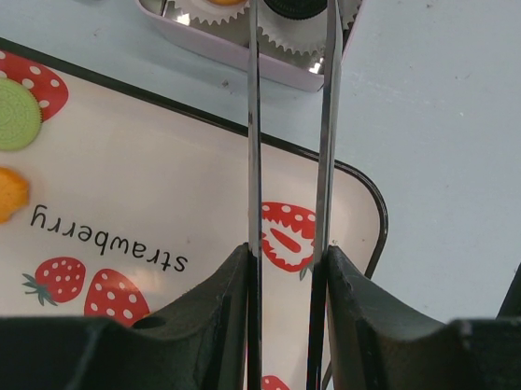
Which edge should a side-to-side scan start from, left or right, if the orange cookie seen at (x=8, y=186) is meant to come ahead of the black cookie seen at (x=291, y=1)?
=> Left
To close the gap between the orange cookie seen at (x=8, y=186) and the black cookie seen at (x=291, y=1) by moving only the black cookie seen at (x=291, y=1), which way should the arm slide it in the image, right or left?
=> Left
